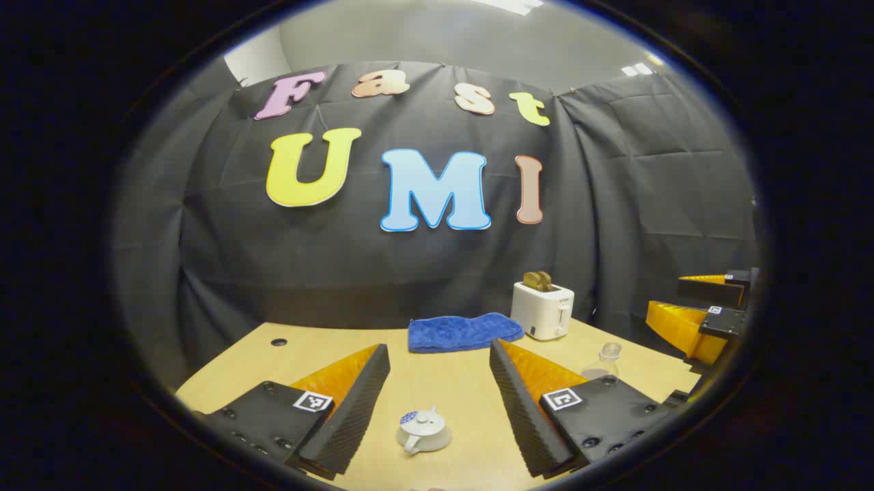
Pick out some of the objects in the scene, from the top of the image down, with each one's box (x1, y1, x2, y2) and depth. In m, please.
yellow letter U: [266, 128, 361, 207]; 0.577 m
blue letter M: [381, 149, 491, 232]; 0.693 m
brown letter I: [515, 155, 544, 224]; 0.828 m
white toaster: [510, 282, 574, 340]; 0.588 m
blue towel: [408, 313, 524, 353]; 0.656 m

